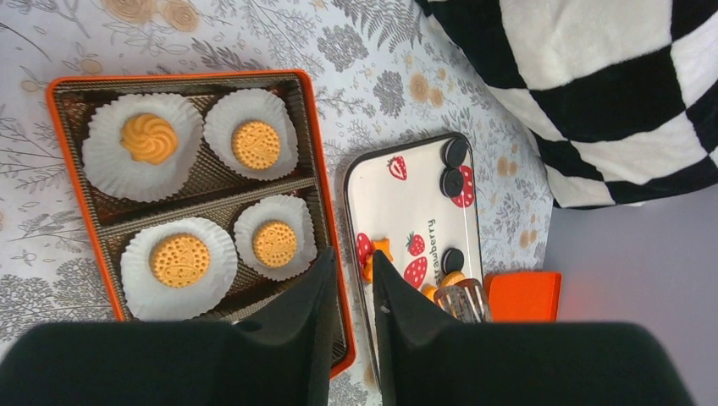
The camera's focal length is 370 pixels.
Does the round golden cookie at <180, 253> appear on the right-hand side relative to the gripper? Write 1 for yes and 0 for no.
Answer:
0
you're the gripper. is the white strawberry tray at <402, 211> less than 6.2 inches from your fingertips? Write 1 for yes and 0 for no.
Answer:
0
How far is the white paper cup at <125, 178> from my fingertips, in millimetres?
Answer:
It's 246 millimetres.
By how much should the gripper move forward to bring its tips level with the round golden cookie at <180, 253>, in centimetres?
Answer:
9.3 centimetres.
